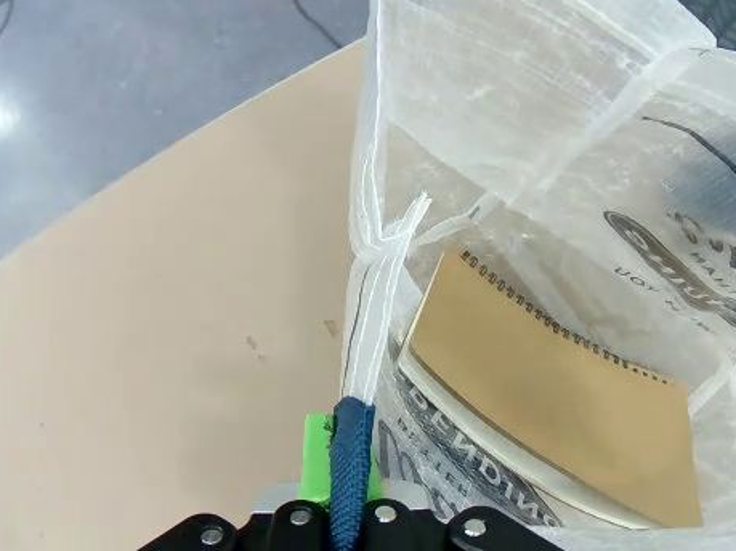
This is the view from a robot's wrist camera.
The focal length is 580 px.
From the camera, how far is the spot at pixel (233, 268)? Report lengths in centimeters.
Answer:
41.3 cm.
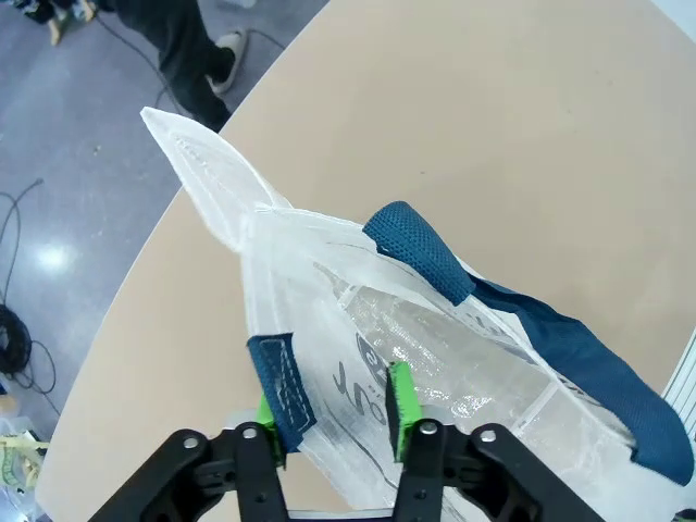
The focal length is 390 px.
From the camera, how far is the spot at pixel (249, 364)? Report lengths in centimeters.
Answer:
37.3 cm.
